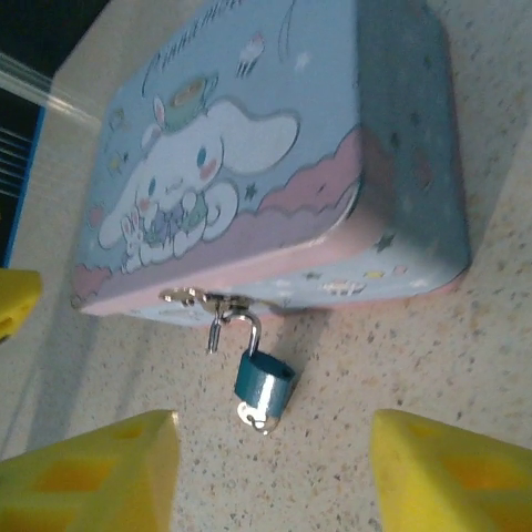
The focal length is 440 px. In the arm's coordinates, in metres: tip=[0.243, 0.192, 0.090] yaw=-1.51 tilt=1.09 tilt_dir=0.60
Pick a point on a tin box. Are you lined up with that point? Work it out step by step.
Tin box: at (244, 133)
Spot straight below the gripper: (444, 437)
Offset right in the image ≈ -0.015 m
Offset up in the image ≈ 0.092 m
Image right, in the arm's axes = (cos(yaw), sin(yaw)) = (cos(-1.51), sin(-1.51)) = (0.061, -0.998)
Image up, in the arm's axes = (-sin(yaw), cos(yaw)) = (0.998, 0.061)
Move = offset right × image right + offset up × image up = -0.015 × (0.061, -0.998) + 0.092 × (0.998, 0.061) = (0.091, 0.021) m
Goal = tip + move = (0.243, 0.192) + (0.091, 0.021) = (0.334, 0.213) m
Length of the move = √(0.091² + 0.021²) = 0.093 m
Lined up (within 0.02 m)? 0.093 ≥ 0.02, so no
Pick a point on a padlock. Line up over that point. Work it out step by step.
Padlock: at (264, 382)
Spot straight below the gripper: (444, 437)
Offset right in the image ≈ -0.068 m
Offset up in the image ≈ 0.024 m
Image right, in the arm's axes = (cos(yaw), sin(yaw)) = (cos(-1.51), sin(-1.51)) = (0.061, -0.998)
Image up, in the arm's axes = (-sin(yaw), cos(yaw)) = (0.998, 0.061)
Move = offset right × image right + offset up × image up = -0.068 × (0.061, -0.998) + 0.024 × (0.998, 0.061) = (0.020, 0.069) m
Goal = tip + move = (0.243, 0.192) + (0.020, 0.069) = (0.263, 0.261) m
Length of the move = √(0.020² + 0.069²) = 0.072 m
Lined up already (within 0.02 m)? 0.072 ≥ 0.02, so no
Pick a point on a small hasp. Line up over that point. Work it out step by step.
Small hasp: at (202, 299)
Spot straight below the gripper: (444, 437)
Offset right in the image ≈ -0.060 m
Offset up in the image ≈ 0.051 m
Image right, in the arm's axes = (cos(yaw), sin(yaw)) = (cos(-1.51), sin(-1.51)) = (0.061, -0.998)
Image up, in the arm's axes = (-sin(yaw), cos(yaw)) = (0.998, 0.061)
Move = offset right × image right + offset up × image up = -0.060 × (0.061, -0.998) + 0.051 × (0.998, 0.061) = (0.047, 0.063) m
Goal = tip + move = (0.243, 0.192) + (0.047, 0.063) = (0.290, 0.255) m
Length of the move = √(0.047² + 0.063²) = 0.079 m
Lined up already (within 0.02 m)? 0.079 ≥ 0.02, so no
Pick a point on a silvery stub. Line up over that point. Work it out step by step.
Silvery stub: at (257, 418)
Spot straight below the gripper: (444, 437)
Offset right in the image ≈ -0.085 m
Offset up in the image ≈ 0.011 m
Image right, in the arm's axes = (cos(yaw), sin(yaw)) = (cos(-1.51), sin(-1.51)) = (0.061, -0.998)
Image up, in the arm's axes = (-sin(yaw), cos(yaw)) = (0.998, 0.061)
Move = offset right × image right + offset up × image up = -0.085 × (0.061, -0.998) + 0.011 × (0.998, 0.061) = (0.006, 0.086) m
Goal = tip + move = (0.243, 0.192) + (0.006, 0.086) = (0.249, 0.278) m
Length of the move = √(0.006² + 0.086²) = 0.086 m
Lined up already (within 0.02 m)? 0.086 ≥ 0.02, so no
